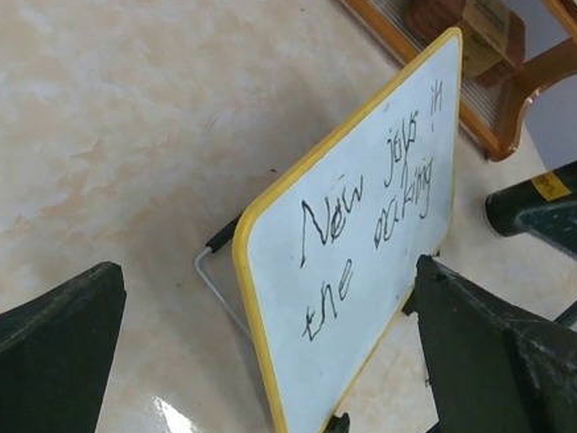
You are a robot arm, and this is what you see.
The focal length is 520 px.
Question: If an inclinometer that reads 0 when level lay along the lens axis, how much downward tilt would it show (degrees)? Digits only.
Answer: 49

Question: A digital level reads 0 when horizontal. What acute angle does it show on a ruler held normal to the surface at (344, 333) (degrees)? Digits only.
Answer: 53

